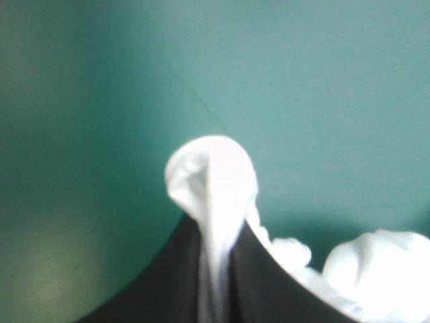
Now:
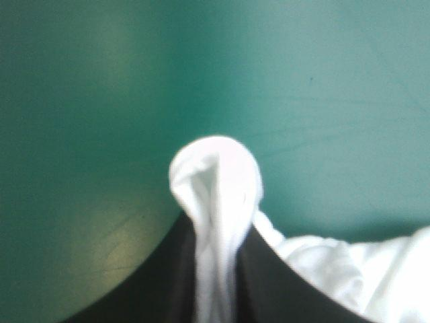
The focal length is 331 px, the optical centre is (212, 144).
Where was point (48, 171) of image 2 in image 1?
[31, 232]
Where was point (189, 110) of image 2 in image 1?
[125, 179]
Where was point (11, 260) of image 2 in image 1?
[12, 295]
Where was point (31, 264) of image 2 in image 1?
[28, 295]
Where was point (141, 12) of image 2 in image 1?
[84, 117]
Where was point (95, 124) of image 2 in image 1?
[61, 195]
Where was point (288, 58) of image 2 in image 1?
[182, 141]
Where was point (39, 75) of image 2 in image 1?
[14, 166]
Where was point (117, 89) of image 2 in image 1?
[74, 170]
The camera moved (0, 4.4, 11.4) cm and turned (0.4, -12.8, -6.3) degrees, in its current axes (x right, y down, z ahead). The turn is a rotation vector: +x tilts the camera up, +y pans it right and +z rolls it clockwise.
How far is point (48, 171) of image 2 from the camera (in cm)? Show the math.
Match in image 1: (31, 232)
Lens distortion: small
With the camera's turn undone = (31, 232) rotated by (-0.4, 12.8, 6.3) degrees = (110, 212)
Disparity in x = 110 − 48 = 62 px
Pixels from centre = 110 − 212 = -102 px
Depth = (focal length × move right − pixels from centre × move ahead) ÷ disparity = (331 × 0 − (-102) × 11.4) ÷ 62 = (0 − (-1162.8)) ÷ 62 = 1162.8 ÷ 62 = 18.8 cm
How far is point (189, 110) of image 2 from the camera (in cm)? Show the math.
Match in image 1: (125, 179)
Lens distortion: small
With the camera's turn undone = (125, 179) rotated by (-0.4, 12.8, 6.3) degrees = (197, 175)
Disparity in y = 175 − 110 = 65 px
Pixels from centre = 175 − 144 = 31 px
Depth = (focal length × move down − pixels from centre × move ahead) ÷ disparity = (331 × 4.4 − 31 × 11.4) ÷ 65 = (1456.4 − 353.4) ÷ 65 = 1103 ÷ 65 = 17.0 cm
